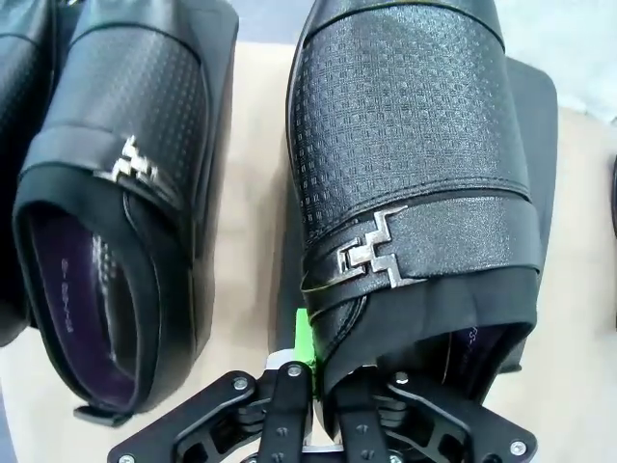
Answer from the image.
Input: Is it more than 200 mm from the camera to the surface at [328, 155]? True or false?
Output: False.
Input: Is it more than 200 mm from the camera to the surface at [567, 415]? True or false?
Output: True.
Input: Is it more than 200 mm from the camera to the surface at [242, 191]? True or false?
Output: True.
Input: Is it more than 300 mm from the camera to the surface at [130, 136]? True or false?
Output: False.
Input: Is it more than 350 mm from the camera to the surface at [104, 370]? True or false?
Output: False.
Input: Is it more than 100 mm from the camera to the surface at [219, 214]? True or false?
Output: True.
